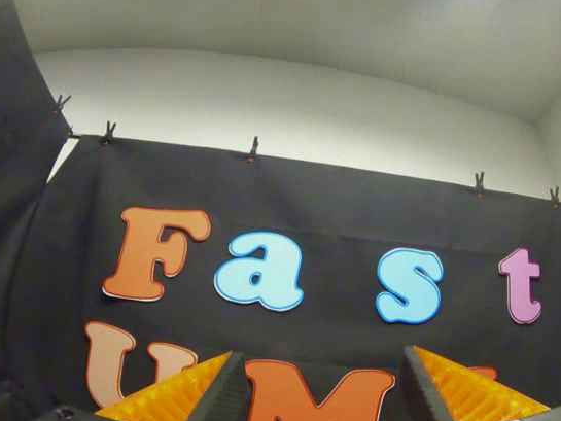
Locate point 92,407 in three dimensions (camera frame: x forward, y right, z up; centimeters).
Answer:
(49.3, -42.5, -47.6)

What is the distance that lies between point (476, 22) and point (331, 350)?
8.030 feet

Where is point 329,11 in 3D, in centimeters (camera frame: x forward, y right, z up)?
(186.1, 29.8, 157.0)

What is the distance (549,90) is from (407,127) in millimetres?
1426

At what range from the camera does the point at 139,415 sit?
0.09 meters

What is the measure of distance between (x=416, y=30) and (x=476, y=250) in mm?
1959

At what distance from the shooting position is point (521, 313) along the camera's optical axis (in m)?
0.62

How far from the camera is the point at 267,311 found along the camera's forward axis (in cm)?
67.0

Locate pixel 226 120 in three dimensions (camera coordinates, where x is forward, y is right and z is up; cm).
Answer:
(183.4, -32.3, 59.2)

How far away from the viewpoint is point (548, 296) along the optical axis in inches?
25.09

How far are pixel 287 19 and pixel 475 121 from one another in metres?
1.62

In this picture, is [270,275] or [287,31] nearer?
[270,275]

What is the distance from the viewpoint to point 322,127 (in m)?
1.86

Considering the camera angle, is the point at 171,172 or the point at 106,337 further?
the point at 171,172

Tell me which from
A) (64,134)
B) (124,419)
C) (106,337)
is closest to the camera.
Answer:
(124,419)

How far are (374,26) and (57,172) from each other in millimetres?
2162

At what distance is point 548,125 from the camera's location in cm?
184.2

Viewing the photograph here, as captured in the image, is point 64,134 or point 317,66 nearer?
point 64,134

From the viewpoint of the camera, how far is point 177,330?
628 millimetres

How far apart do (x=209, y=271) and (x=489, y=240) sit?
28.65 inches

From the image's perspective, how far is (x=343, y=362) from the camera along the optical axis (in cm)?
60.8

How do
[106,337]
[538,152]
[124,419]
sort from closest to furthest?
[124,419] → [106,337] → [538,152]

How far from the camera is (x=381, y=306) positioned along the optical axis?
2.190 feet
